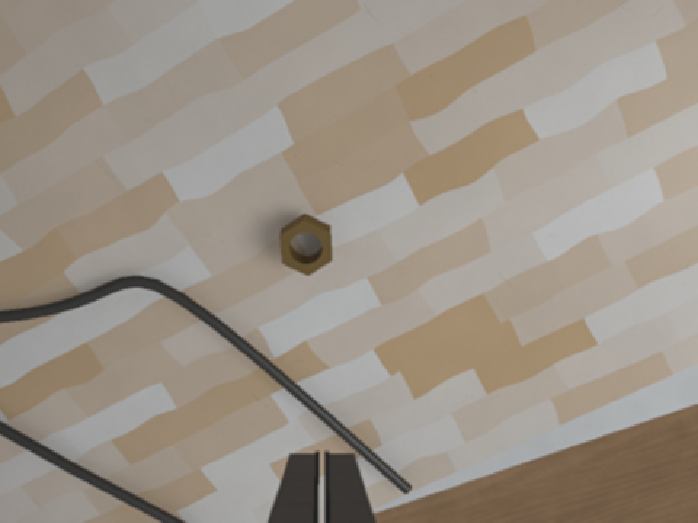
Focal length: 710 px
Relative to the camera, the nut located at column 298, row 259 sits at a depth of 365mm.
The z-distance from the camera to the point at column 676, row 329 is 394mm.
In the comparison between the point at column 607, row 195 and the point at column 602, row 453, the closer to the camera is the point at column 607, row 195.
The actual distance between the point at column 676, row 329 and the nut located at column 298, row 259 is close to 209mm.
